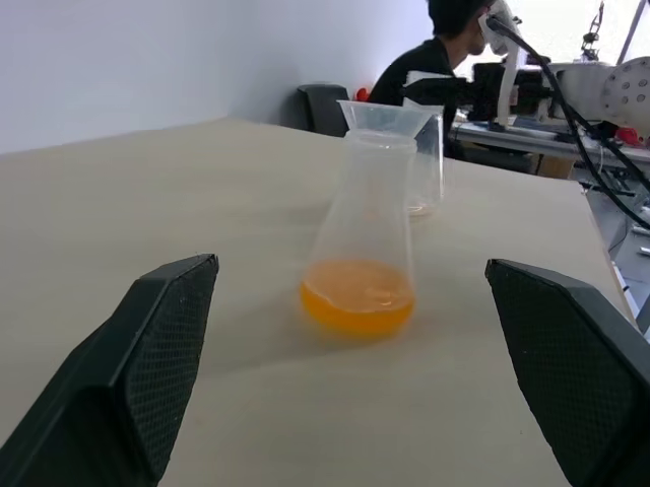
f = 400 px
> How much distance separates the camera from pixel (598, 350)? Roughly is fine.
about 6 cm
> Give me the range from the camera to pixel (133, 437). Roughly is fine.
about 6 cm
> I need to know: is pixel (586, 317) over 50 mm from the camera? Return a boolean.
true
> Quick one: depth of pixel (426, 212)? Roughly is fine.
about 51 cm
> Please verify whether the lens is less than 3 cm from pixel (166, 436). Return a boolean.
false
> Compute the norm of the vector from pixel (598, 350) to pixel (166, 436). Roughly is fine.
about 7 cm
